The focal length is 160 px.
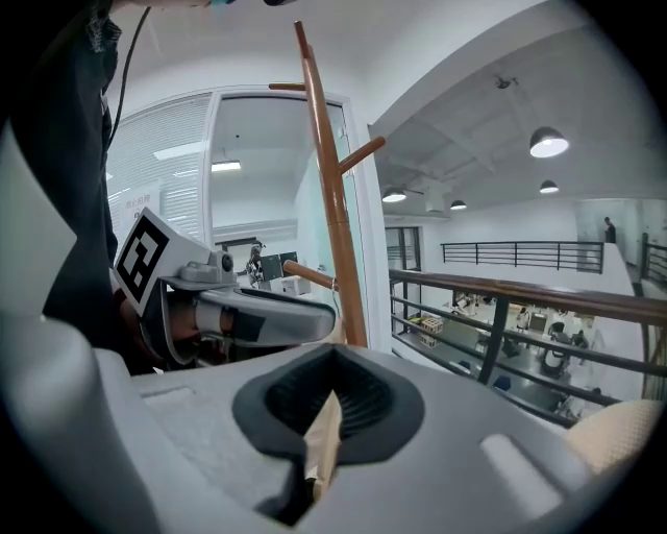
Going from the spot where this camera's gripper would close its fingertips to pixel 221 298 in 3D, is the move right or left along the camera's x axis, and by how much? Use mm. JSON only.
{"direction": "left", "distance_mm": 76}

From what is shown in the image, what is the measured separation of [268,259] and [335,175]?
2.951 metres

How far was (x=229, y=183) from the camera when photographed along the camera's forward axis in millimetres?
3023

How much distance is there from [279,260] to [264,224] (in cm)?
112.4

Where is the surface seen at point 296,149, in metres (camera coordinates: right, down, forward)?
(-0.762, -2.356, 2.734)

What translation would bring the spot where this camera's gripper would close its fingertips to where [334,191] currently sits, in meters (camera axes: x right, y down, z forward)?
(0.007, -0.171, 0.130)

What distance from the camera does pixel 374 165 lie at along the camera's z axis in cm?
106.9

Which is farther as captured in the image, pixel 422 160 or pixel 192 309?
pixel 422 160

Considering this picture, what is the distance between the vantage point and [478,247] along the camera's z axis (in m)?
4.881

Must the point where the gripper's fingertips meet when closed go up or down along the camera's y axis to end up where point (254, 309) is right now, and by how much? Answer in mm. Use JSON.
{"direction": "up", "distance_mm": 22}

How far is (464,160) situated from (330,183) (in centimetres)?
573.6

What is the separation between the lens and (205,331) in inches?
3.92

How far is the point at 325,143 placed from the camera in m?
0.231

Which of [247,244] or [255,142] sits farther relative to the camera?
[247,244]

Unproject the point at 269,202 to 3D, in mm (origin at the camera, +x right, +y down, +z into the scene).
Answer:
(-1550, -1504, 3477)

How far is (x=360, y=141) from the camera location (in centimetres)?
101.1

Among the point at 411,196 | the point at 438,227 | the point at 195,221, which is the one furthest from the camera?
the point at 438,227

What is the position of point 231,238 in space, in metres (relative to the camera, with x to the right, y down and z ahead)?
(-2.340, -0.623, 3.215)

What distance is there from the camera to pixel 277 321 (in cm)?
10.6

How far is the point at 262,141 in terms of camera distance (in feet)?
7.636

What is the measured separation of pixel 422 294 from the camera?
495.3 centimetres

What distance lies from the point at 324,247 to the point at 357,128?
4.018ft

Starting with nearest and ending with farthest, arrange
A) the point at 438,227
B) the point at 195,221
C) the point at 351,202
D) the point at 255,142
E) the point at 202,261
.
the point at 202,261 < the point at 195,221 < the point at 351,202 < the point at 255,142 < the point at 438,227

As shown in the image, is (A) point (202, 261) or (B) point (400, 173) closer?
(A) point (202, 261)

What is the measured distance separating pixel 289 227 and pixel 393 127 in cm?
314.5

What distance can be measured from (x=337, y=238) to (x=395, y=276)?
106.3 cm

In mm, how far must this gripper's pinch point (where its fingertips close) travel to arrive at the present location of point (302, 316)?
23
